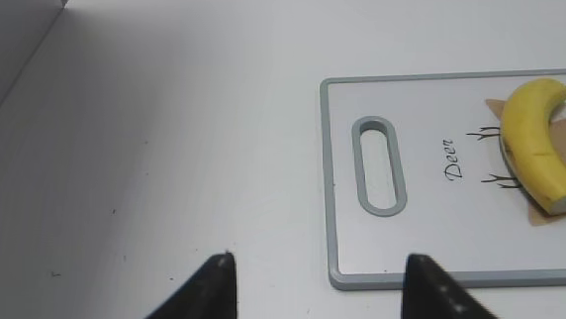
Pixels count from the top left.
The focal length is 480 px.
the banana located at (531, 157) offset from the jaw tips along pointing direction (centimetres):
26
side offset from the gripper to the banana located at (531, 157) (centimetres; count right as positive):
17
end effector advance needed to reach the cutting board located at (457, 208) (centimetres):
25
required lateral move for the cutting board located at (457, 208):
right
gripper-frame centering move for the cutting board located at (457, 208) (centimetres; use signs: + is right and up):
[11, -10]
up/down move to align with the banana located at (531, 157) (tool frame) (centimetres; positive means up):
-6
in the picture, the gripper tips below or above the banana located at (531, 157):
below
